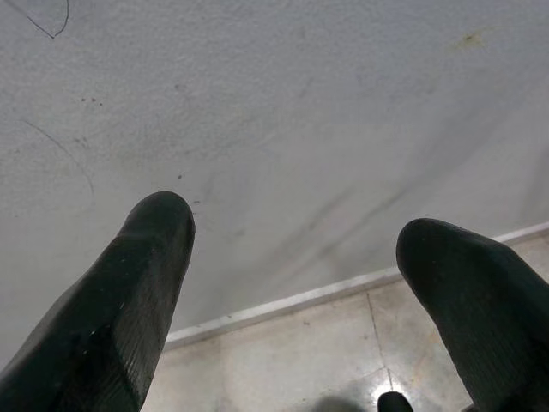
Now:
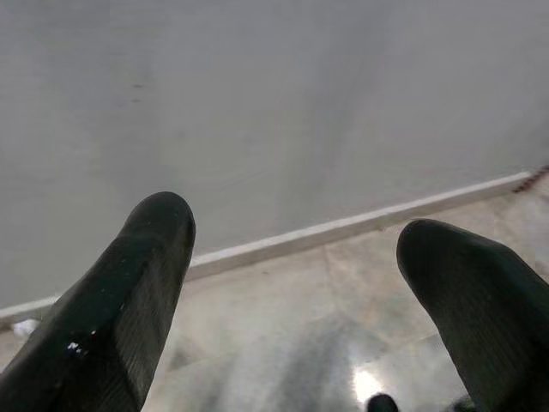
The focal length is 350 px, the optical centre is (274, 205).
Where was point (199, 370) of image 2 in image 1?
out of view
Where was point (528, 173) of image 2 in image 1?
out of view
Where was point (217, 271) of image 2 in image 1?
[255, 323]
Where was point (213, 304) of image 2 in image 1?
[251, 359]
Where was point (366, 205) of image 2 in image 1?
hidden
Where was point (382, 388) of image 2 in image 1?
out of view
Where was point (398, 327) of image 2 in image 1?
[450, 387]
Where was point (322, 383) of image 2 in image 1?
out of view
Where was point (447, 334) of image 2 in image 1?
on the gripper
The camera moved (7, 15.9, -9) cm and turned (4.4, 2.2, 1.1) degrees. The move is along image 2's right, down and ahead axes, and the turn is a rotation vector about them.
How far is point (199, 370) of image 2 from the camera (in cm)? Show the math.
Same point in image 1: out of view, so can't triangulate
Depth ≈ 72.8 cm
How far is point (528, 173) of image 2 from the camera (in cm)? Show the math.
Same point in image 1: out of view, so can't triangulate
Depth ≈ 104.9 cm
